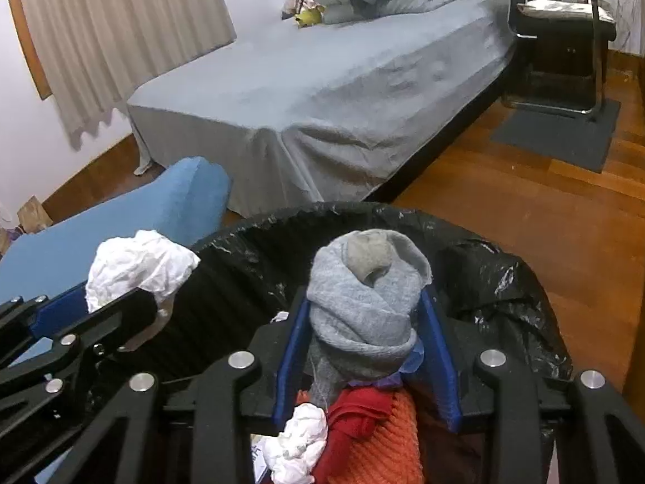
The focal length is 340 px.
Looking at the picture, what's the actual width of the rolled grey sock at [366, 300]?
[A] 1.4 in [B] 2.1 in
A
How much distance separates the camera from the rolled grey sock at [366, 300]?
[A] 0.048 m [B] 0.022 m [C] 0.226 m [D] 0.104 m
D
